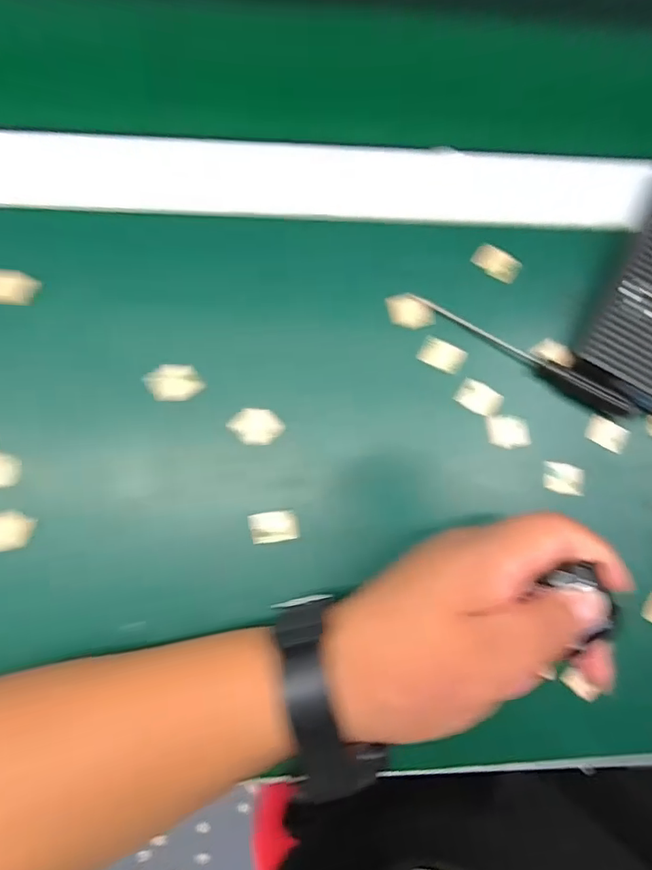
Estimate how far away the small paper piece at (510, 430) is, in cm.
29.3
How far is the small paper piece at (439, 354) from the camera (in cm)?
29.3
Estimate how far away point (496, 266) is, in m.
0.301
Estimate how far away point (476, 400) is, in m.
0.289
